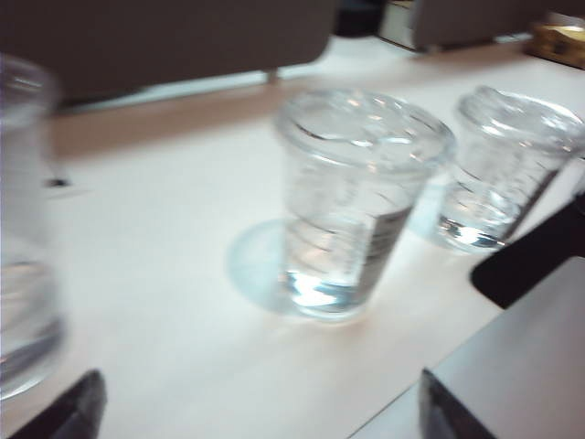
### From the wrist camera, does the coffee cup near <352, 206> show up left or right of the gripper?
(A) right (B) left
A

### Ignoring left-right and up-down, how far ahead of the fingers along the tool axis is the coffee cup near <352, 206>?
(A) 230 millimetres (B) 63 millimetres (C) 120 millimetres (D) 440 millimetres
C

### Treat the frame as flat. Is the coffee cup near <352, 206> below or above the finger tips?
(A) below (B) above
B

